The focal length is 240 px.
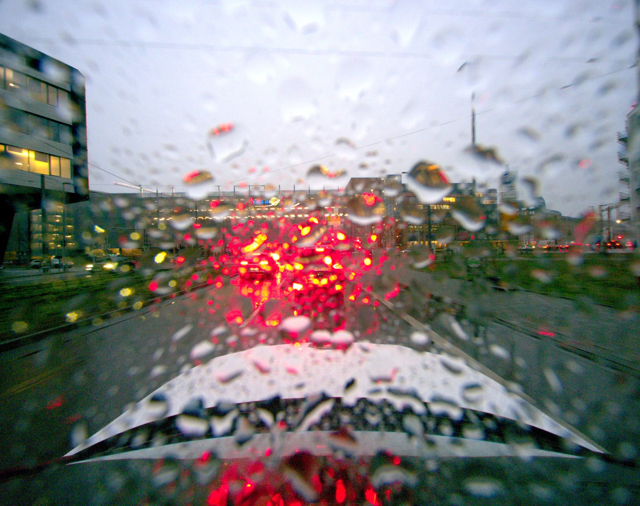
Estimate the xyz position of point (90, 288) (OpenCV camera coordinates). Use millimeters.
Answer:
(-10413, 1605, 10663)

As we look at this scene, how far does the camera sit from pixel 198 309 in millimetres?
6557

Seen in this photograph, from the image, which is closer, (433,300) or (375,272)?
(433,300)

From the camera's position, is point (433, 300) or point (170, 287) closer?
point (433, 300)

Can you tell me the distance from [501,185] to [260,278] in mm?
12118

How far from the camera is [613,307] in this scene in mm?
5354

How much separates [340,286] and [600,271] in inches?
480

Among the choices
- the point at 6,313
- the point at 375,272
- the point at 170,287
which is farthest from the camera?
the point at 375,272

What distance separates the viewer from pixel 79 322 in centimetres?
519

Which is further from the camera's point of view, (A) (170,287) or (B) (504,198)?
(A) (170,287)

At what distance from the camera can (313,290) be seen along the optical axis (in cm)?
817

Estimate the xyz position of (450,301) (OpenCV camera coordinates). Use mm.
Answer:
(3649, 1414, 6935)

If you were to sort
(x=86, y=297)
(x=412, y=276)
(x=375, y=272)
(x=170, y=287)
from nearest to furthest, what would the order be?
(x=86, y=297), (x=170, y=287), (x=412, y=276), (x=375, y=272)

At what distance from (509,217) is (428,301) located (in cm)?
381

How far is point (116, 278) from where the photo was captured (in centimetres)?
1588

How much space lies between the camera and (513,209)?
7.71 m

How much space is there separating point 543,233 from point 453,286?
3.10 meters

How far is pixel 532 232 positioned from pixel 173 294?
474 inches

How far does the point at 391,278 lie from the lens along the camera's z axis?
41.1 feet

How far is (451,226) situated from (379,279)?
205 inches

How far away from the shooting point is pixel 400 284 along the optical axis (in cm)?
1072

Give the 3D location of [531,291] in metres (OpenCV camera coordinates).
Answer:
(6.39, 1.22, 7.37)

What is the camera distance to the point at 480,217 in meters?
8.10
